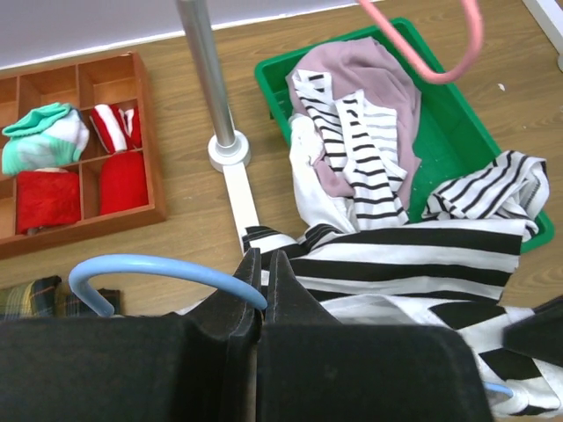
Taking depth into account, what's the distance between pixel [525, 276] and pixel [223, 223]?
about 40.4 centimetres
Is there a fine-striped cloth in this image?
yes
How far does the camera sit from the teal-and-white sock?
about 42.8 centimetres
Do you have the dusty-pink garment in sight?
yes
